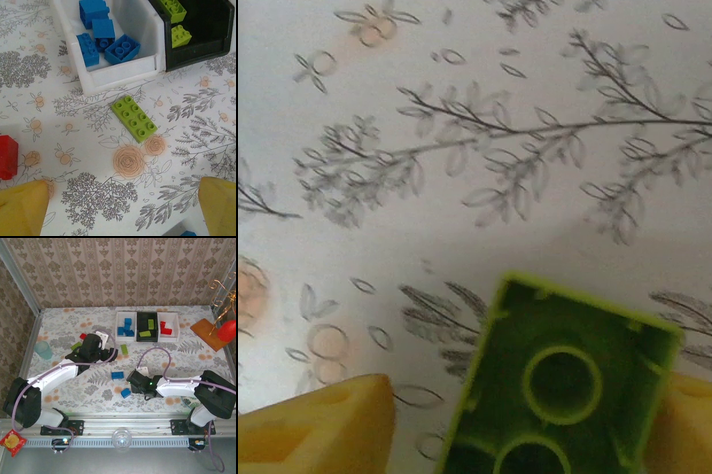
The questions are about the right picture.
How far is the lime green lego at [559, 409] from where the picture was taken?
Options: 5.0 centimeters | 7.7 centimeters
7.7 centimeters
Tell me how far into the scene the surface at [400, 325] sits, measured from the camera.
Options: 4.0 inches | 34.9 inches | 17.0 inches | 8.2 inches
4.0 inches
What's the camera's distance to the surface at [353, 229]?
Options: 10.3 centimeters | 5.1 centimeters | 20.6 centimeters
10.3 centimeters
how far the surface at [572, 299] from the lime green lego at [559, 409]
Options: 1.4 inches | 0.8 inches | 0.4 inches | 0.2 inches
0.8 inches
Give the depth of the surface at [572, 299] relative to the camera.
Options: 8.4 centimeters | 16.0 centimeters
8.4 centimeters
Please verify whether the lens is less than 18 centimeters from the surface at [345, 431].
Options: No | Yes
Yes
